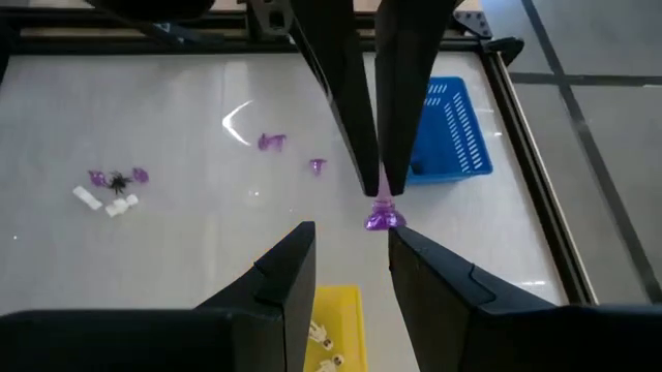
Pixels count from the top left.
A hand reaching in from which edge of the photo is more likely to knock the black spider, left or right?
left

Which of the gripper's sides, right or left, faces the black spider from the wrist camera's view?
left

